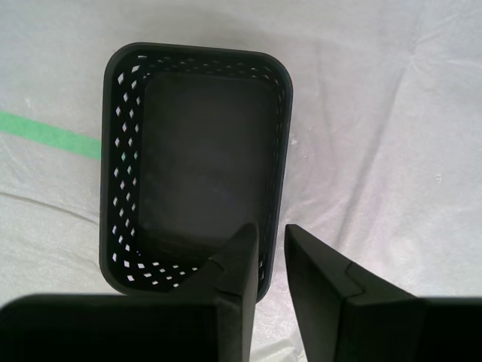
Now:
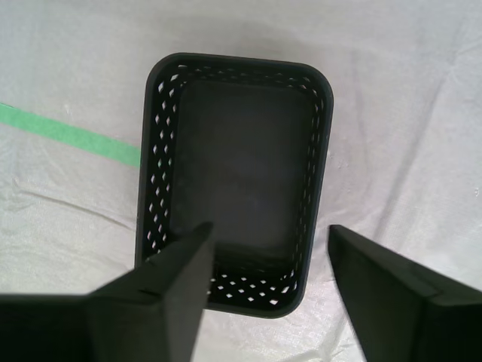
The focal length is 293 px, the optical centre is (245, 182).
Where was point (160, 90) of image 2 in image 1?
[120, 81]
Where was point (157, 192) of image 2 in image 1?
[121, 186]
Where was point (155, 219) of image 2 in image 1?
[121, 214]
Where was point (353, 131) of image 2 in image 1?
[318, 121]
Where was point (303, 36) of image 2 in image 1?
[267, 26]
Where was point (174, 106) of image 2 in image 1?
[138, 99]
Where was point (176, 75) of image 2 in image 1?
[137, 66]
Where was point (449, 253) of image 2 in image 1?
[415, 239]
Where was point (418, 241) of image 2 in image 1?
[384, 229]
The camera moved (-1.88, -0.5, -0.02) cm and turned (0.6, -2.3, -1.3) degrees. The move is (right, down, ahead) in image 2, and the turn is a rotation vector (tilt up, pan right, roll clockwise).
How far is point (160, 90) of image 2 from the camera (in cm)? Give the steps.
In image 1: (120, 81)
Lens distortion: small
With the camera's turn undone = (120, 81) rotated by (-0.6, 2.3, 1.3) degrees = (136, 83)
Parallax in x = 136 - 160 = -24 px
Pixels from centre = 136 - 245 = -109 px
Depth = (focal length * move right - pixels from centre * move ahead) / parallax = (293 * (-1.88) - (-109) * (-0.02)) / (-24) = (-550.84 - 2.18) / (-24) = -553.02 / (-24) = 23.0 cm
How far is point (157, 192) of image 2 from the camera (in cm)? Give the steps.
In image 1: (121, 186)
Lens distortion: small
With the camera's turn undone = (121, 186) rotated by (-0.6, 2.3, 1.3) degrees = (135, 186)
Parallax in x = 135 - 157 = -22 px
Pixels from centre = 135 - 245 = -110 px
Depth = (focal length * move right - pixels from centre * move ahead) / parallax = (293 * (-1.88) - (-110) * (-0.02)) / (-22) = (-550.84 - 2.2) / (-22) = -553.04 / (-22) = 25.1 cm
